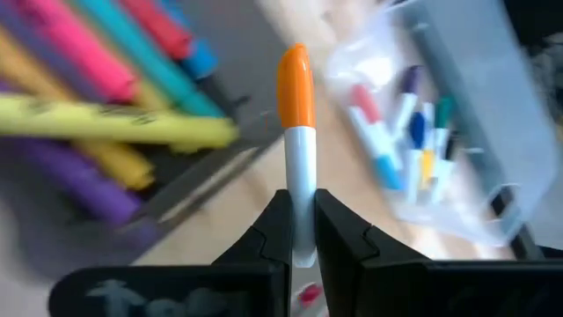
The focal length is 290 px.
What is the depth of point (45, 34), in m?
0.15
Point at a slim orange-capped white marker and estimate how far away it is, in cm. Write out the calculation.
Location: (296, 92)
Opposite edges: (293, 47), (304, 267)
Span in pixels = sqrt((304 - 293)^2 + (267 - 47)^2) = 220 px
Real span ≈ 8.6 cm
Depth = focal length * real span / span in pixels = 290 * 8.6 / 220 = 11.3 cm
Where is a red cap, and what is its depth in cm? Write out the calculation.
Location: (362, 99)
Opposite edges: (353, 85), (375, 121)
Span in pixels = sqrt((375 - 353)^2 + (121 - 85)^2) = 42 px
Real span ≈ 3.9 cm
Depth = focal length * real span / span in pixels = 290 * 3.9 / 42 = 26.9 cm
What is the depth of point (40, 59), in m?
0.15
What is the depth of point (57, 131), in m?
0.14
